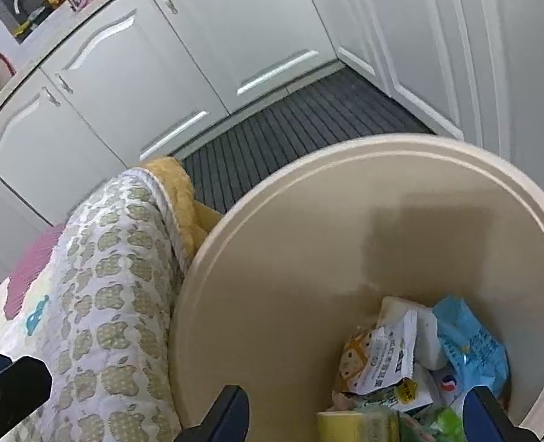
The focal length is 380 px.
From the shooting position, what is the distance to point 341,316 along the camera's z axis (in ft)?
1.329

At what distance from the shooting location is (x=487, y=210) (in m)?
0.242

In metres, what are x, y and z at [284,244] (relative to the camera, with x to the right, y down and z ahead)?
(0.011, 0.021, 0.331)

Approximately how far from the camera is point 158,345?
207 mm

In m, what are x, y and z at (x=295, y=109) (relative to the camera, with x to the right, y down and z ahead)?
(0.071, -0.410, 1.339)

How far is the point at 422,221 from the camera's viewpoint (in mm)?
306

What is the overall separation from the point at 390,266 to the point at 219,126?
1.231 meters

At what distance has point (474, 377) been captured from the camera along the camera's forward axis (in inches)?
10.95

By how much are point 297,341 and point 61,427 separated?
0.836 ft

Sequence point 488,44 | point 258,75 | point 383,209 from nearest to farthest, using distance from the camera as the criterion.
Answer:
1. point 383,209
2. point 488,44
3. point 258,75

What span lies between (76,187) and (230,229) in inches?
56.00

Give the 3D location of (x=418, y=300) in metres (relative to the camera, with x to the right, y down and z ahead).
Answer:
(0.161, 0.086, 0.387)

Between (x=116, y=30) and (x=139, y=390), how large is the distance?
4.338ft

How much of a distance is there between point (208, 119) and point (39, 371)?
4.628ft

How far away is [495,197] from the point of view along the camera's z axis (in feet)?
0.744

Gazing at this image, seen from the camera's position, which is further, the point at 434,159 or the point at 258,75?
the point at 258,75

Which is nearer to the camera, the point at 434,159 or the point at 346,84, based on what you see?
the point at 434,159

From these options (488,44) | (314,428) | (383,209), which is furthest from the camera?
(488,44)

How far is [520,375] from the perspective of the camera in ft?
0.862

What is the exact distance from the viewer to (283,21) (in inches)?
49.19

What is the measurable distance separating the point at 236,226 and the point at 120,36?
3.919ft

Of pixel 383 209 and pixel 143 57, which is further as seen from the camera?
pixel 143 57

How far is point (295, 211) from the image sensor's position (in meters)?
0.320
